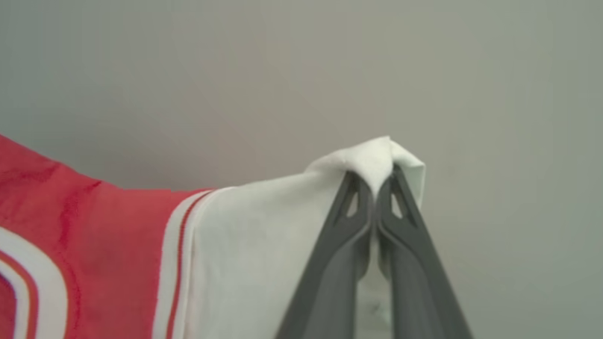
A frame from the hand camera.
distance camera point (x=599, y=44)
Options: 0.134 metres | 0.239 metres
0.239 metres
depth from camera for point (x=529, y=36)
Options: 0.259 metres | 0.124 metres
0.259 metres
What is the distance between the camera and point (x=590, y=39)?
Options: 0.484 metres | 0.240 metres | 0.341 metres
0.240 metres
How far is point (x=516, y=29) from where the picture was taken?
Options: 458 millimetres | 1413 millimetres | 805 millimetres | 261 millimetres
261 millimetres
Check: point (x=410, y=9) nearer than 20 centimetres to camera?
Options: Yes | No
No
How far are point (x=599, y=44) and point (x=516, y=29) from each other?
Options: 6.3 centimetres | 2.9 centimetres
6.3 centimetres
